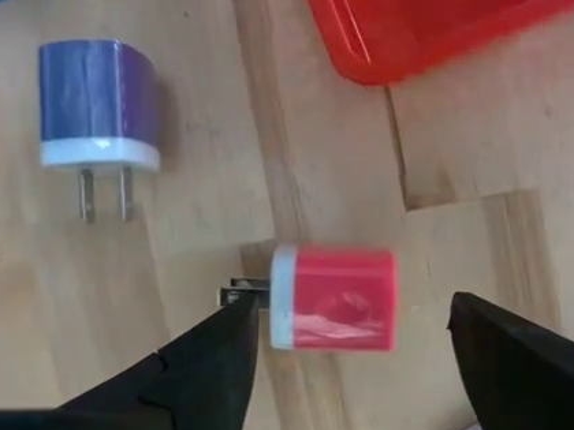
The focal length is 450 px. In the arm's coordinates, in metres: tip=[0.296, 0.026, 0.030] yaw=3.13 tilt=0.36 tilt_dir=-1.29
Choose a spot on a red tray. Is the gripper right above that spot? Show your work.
Red tray: pixel (388, 36)
Where the gripper would land: (365, 307)
Gap right in the picture ≈ 0.007 m
Gap up in the picture ≈ 0.083 m
Picture right, in the arm's axes = (cos(yaw), sin(yaw)) = (cos(3.13), sin(3.13)) = (-1.000, 0.012)
Picture up, in the arm's axes = (-sin(yaw), cos(yaw)) = (-0.012, -1.000)
Move = gap right × picture right + gap up × picture up = 0.007 × (-1.000, 0.012) + 0.083 × (-0.012, -1.000) = (-0.008, -0.083) m
Goal = tip + move = (0.296, 0.026) + (-0.008, -0.083) = (0.288, -0.057) m
Length of the move = √((-0.008)² + (-0.083)²) = 0.083 m
Lined up (within 0.02 m)? 0.083 ≥ 0.02, so no
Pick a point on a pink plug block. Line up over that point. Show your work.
Pink plug block: pixel (334, 284)
Where the gripper would land: (365, 307)
Gap right in the picture ≈ -0.009 m
Gap up in the picture ≈ 0.007 m
Picture right, in the arm's axes = (cos(yaw), sin(yaw)) = (cos(3.13), sin(3.13)) = (-1.000, 0.012)
Picture up, in the arm's axes = (-sin(yaw), cos(yaw)) = (-0.012, -1.000)
Move = gap right × picture right + gap up × picture up = -0.009 × (-1.000, 0.012) + 0.007 × (-0.012, -1.000) = (0.009, -0.007) m
Goal = tip + move = (0.296, 0.026) + (0.009, -0.007) = (0.305, 0.019) m
Length of the move = √(0.009² + (-0.007)²) = 0.011 m
Lined up before the move (within 0.02 m)? 0.011 < 0.02, so yes
